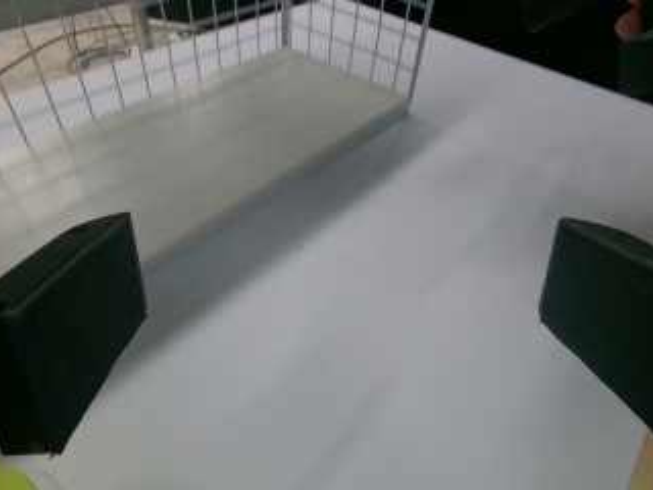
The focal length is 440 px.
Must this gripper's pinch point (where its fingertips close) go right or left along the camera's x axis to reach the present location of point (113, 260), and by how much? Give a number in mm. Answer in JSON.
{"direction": "left", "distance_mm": 47}

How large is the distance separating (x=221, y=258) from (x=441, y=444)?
0.15 m

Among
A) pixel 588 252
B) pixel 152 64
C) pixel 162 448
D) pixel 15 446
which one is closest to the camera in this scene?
pixel 15 446

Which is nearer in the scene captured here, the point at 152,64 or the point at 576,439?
the point at 576,439

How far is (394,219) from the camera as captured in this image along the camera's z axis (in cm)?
30.0

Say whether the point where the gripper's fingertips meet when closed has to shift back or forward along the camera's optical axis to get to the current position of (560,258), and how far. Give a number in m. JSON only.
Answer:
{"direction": "back", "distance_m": 0.021}

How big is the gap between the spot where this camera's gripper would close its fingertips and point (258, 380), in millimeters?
122

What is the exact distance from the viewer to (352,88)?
1.306ft

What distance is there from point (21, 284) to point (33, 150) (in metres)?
0.29

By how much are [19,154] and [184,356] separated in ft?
0.66

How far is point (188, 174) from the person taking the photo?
29.2 centimetres

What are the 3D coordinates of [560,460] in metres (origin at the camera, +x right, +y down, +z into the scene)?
(0.102, 0.094, 0.196)

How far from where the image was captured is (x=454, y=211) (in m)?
0.31

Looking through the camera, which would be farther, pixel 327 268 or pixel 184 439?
pixel 327 268

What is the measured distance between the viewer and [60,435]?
0.07 meters

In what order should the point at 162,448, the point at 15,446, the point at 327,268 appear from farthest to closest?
the point at 327,268
the point at 162,448
the point at 15,446

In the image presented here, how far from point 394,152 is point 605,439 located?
23.6cm

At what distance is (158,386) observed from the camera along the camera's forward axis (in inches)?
7.97

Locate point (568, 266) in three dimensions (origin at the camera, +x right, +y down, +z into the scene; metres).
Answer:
(0.048, 0.004, 0.089)

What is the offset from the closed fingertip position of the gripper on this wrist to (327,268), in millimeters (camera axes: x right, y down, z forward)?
(-6, 12, 152)

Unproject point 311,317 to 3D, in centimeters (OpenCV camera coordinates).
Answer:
(-0.8, 3.9, 23.8)

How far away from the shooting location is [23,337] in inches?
2.35

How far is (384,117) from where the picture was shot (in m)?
0.37

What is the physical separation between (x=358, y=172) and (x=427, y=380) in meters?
0.17

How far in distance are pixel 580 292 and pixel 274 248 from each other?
0.20 m

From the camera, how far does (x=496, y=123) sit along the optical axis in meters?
0.40

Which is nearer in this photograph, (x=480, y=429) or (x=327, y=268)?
(x=480, y=429)
